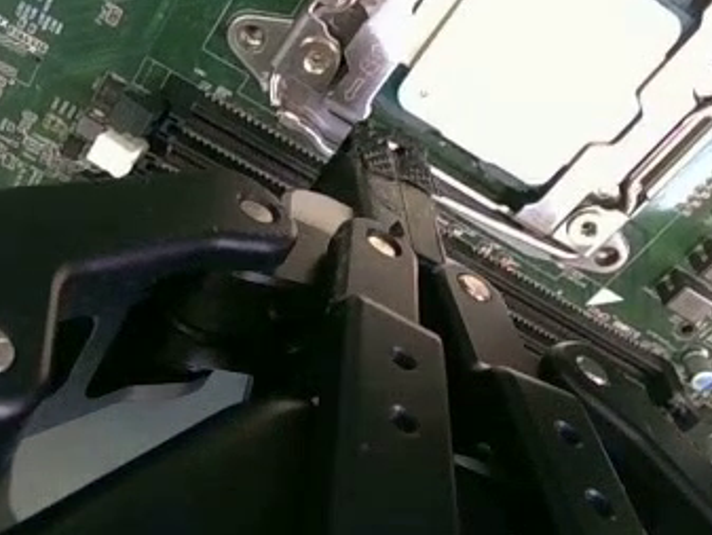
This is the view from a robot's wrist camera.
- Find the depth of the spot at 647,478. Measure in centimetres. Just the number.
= 10.6
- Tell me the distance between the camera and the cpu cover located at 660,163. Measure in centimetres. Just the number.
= 17.6
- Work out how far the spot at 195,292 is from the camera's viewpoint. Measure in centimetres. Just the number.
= 10.5
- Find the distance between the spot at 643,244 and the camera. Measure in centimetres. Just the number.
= 19.3
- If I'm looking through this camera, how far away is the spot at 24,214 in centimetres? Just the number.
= 8.7
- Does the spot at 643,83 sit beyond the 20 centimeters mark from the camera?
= No.
